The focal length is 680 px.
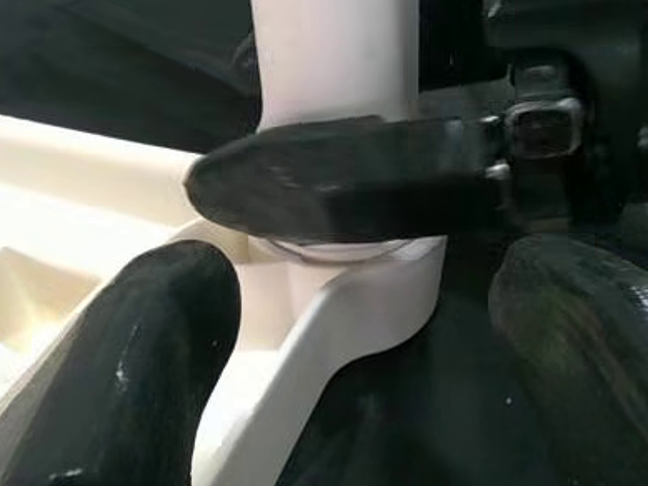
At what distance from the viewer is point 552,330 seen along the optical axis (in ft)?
0.270

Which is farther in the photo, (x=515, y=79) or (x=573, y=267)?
(x=515, y=79)

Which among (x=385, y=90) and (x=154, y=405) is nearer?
(x=154, y=405)

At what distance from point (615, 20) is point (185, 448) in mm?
97

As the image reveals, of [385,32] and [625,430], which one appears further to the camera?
[385,32]

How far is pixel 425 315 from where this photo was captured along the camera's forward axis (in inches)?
7.21

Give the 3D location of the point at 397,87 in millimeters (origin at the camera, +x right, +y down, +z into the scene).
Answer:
(15, -31, 137)

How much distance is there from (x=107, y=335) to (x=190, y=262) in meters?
0.021

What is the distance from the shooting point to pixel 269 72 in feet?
0.453

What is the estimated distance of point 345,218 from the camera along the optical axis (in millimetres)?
127

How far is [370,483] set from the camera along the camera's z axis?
157 mm

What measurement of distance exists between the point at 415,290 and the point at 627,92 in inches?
2.87

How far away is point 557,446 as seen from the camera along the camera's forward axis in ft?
0.267

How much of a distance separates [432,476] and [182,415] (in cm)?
10.0

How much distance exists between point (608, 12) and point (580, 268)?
5.7cm

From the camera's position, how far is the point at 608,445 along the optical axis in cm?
7.0

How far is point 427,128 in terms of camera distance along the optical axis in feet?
0.395

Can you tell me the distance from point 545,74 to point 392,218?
0.037m

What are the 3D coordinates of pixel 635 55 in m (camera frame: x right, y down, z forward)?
(0.052, -0.031, 0.114)

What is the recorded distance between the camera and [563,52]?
4.64 inches

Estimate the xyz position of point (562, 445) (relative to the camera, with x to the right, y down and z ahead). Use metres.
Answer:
(0.028, 0.024, 0.080)
